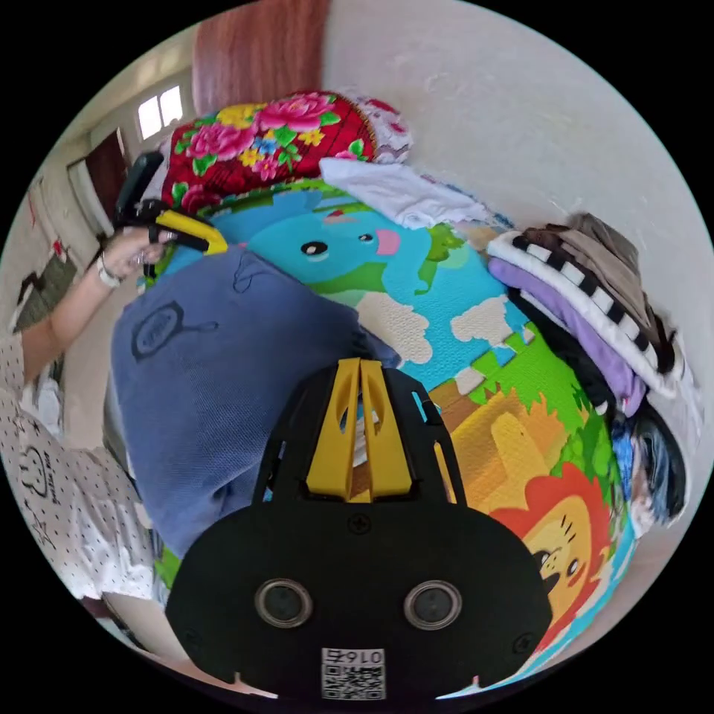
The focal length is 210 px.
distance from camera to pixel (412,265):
30 centimeters.
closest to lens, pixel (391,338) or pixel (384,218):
Pixel (391,338).
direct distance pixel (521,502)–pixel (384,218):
51 centimeters.
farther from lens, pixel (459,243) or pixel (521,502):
Pixel (459,243).
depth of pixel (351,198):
41 centimeters.
